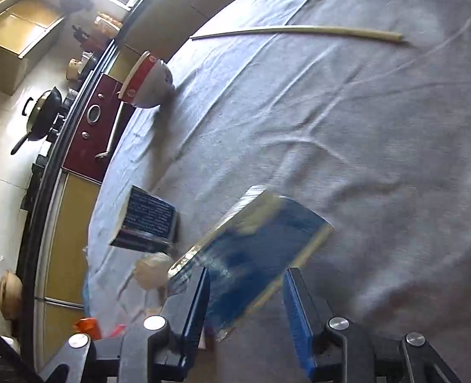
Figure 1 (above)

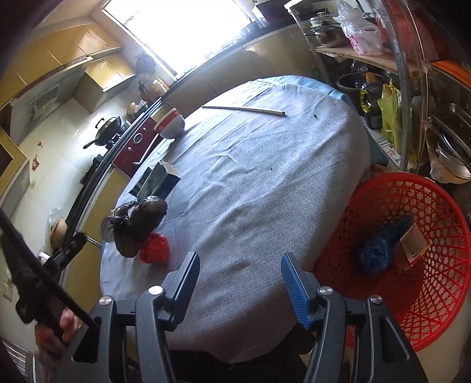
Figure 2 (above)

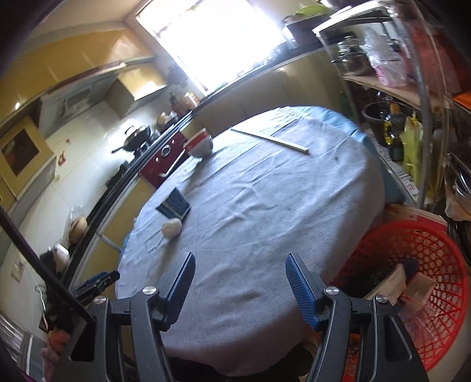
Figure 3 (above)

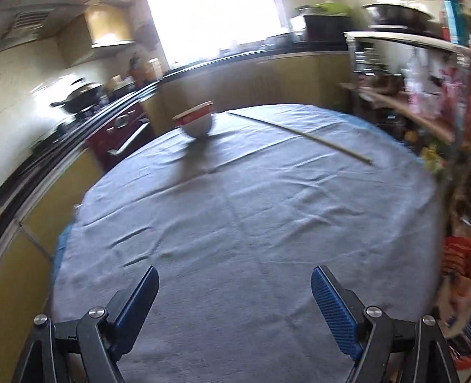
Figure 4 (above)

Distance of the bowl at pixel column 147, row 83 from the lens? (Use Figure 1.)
Approximately 0.460 m
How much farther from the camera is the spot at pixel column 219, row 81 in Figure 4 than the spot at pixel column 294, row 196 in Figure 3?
1.158 m
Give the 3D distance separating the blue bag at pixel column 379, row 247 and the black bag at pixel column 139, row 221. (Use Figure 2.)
Approximately 0.365 m
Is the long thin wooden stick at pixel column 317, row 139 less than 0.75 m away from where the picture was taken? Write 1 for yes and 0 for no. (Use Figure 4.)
1
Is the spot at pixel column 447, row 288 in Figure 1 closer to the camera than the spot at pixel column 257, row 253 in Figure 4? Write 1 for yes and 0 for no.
1
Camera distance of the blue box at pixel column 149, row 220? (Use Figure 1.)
Approximately 0.298 m
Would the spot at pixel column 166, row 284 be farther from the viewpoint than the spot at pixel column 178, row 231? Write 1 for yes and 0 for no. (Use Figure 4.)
0
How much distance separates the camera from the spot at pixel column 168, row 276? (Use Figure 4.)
Approximately 0.279 m
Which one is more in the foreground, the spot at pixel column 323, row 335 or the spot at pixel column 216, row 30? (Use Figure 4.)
The spot at pixel column 323, row 335
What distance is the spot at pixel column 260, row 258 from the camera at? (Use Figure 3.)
Approximately 0.243 m
